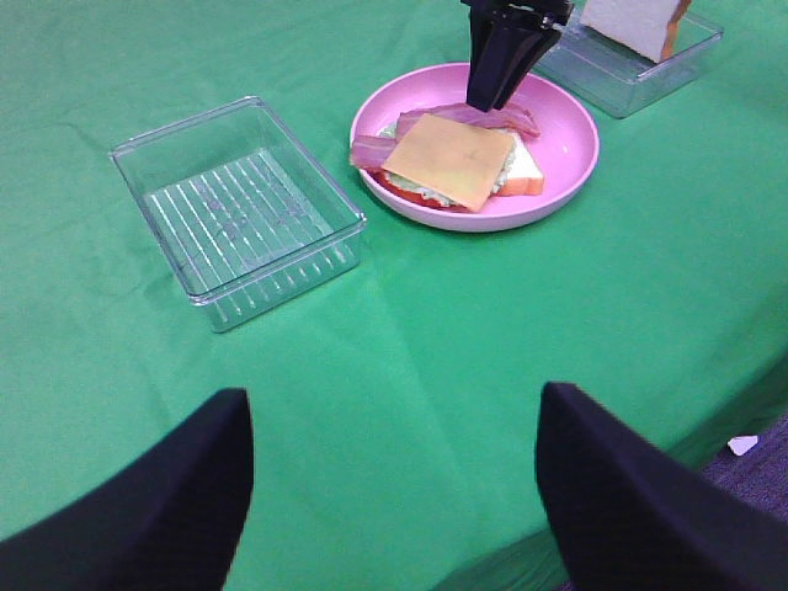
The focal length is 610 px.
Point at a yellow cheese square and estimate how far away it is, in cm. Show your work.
Location: (456, 159)
Edges: (407, 133), (496, 175)
Apparent size = √((496 - 407)² + (175 - 133)²) = 98 px
True size ≈ 8.2 cm
Depth = focal length × true size / apparent size = 610 × 8.2 / 98 = 51.0 cm
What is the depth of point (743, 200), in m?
0.51
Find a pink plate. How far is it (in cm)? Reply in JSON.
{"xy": [564, 150], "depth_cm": 53.8}
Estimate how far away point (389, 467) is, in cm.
36.7
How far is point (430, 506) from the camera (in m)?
0.35
